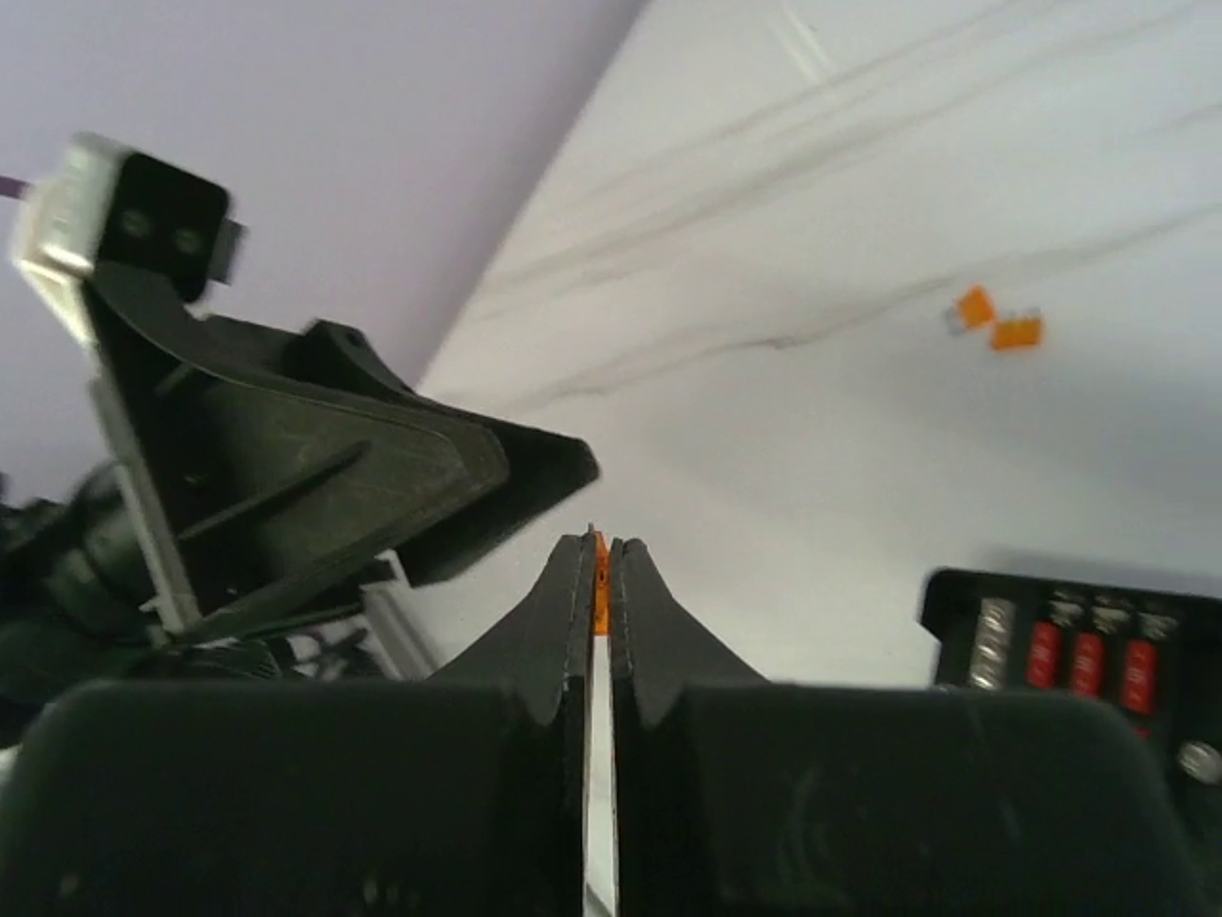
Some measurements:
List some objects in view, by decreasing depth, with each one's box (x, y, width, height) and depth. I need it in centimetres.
red battery: [1027, 621, 35, 67]; 22.7 cm
red battery: [1071, 632, 35, 65]; 21.9 cm
red battery: [1121, 640, 36, 74]; 21.2 cm

